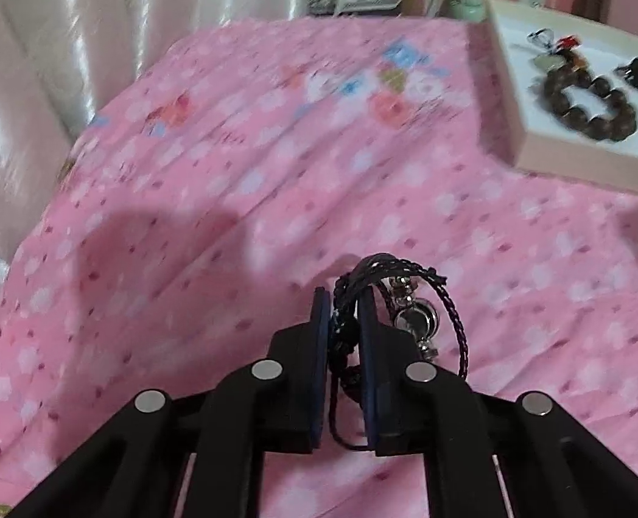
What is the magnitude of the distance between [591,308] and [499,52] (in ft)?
0.713

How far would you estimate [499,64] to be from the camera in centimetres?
25.0

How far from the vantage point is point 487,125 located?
23.3 cm

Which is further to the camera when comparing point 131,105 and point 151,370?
point 131,105

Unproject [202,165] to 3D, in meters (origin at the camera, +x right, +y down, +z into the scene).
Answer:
(-0.074, -0.057, 0.224)

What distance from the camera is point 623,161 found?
0.173m

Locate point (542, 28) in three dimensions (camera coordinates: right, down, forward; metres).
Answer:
(0.243, -0.244, 0.297)

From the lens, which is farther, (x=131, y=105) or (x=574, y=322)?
(x=131, y=105)

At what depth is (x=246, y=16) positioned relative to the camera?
44.9cm

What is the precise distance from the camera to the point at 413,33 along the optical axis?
0.287m

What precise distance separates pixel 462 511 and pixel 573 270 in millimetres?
176

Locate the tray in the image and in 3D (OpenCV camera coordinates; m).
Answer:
(611, 178), at (0.191, -0.046, 0.187)

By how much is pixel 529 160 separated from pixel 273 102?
0.179m

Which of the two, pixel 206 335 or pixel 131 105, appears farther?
pixel 131 105

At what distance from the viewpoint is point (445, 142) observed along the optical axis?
0.737ft

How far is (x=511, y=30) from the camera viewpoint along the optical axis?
1.017ft

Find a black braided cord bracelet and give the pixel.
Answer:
(407,300)

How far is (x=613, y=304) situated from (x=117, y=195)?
1.004 ft

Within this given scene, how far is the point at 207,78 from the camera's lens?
0.285m
